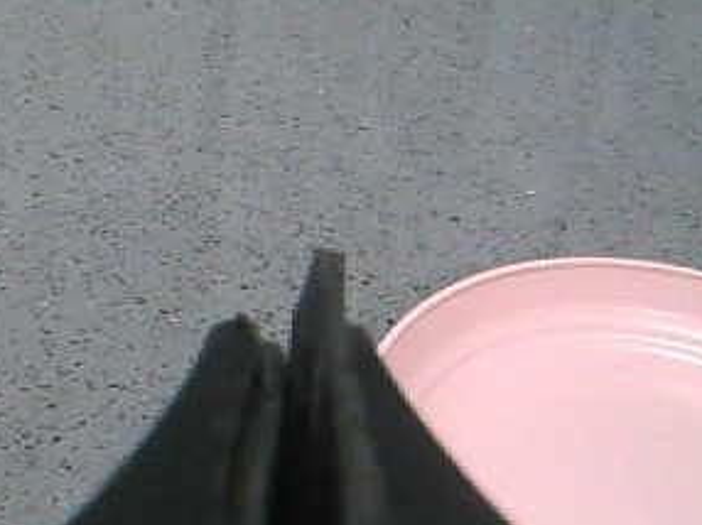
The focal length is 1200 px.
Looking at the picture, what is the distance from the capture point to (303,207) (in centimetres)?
47.5

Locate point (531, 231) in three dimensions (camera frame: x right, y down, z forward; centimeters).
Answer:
(7.1, -1.2, 47.9)

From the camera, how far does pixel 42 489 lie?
1.145 feet

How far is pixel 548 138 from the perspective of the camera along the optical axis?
540mm

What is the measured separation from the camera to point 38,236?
0.441m

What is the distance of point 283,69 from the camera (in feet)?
1.853

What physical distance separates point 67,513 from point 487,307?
14.8cm

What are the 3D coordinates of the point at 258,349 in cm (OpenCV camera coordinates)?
(-0.9, 0.8, 11.5)

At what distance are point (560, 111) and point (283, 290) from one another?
196mm

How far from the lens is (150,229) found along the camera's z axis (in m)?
0.452

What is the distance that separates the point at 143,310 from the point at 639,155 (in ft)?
0.793

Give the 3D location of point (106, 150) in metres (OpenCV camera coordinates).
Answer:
(-0.101, -0.046, 0.490)

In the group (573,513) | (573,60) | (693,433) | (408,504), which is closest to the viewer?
(408,504)

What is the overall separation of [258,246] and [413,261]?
0.192ft

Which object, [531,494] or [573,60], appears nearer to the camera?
[531,494]

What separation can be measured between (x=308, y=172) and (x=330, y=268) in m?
0.366

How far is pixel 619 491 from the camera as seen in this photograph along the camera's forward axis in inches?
14.56

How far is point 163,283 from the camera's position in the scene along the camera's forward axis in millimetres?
428

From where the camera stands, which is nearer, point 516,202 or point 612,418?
point 612,418

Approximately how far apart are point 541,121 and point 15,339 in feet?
0.874

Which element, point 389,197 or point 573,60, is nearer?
point 389,197

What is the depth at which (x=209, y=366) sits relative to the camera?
0.364 feet

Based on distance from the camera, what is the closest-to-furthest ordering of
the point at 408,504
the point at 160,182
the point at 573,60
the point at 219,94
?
the point at 408,504
the point at 160,182
the point at 219,94
the point at 573,60
